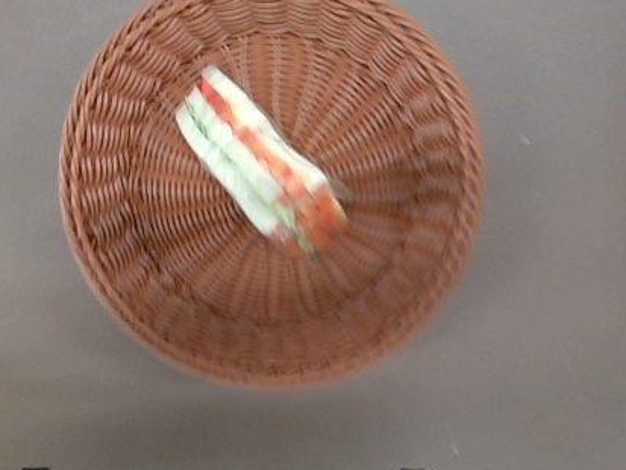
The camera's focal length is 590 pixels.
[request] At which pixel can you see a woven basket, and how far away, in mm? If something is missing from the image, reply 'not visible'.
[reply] (134, 282), 442 millimeters
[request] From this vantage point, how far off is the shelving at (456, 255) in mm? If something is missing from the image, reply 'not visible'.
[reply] not visible
